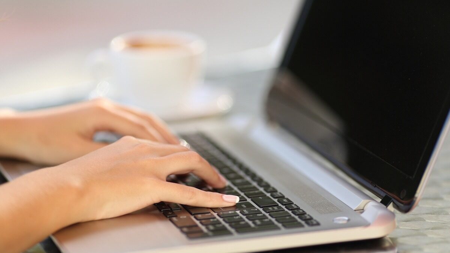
<question>In this image, is the white coffee cup narrower than 0.2 metres? Write 1 for yes and 0 for no.</question>
<answer>1</answer>
<question>i need the depth for the white coffee cup
Measure in m. Number only.</question>
<answer>0.931</answer>
<question>For my depth test, please say which of the white saucer and the laptop keyboard is the farther object.</question>
<answer>white saucer</answer>
<question>Distance from the white coffee cup located at (155, 67) to the laptop keyboard located at (245, 211), in m? Number only.</question>
<answer>0.337</answer>
<question>Work out how long the black keyboard key located at (257, 228) is. Measure in m. Number only.</question>
<answer>0.032</answer>
